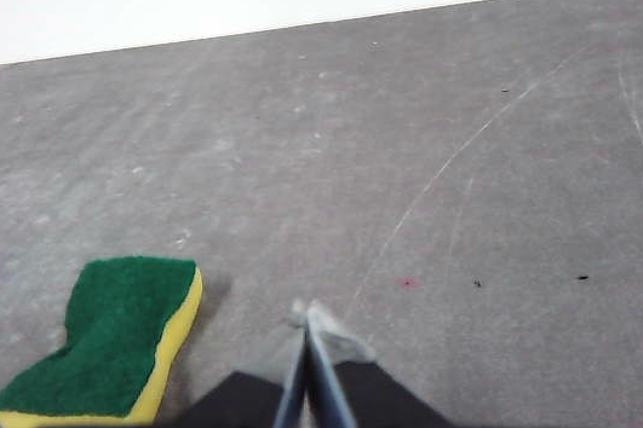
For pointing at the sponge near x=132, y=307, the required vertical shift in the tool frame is down.
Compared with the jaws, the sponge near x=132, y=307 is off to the left.
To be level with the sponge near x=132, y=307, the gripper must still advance 0.123 m.
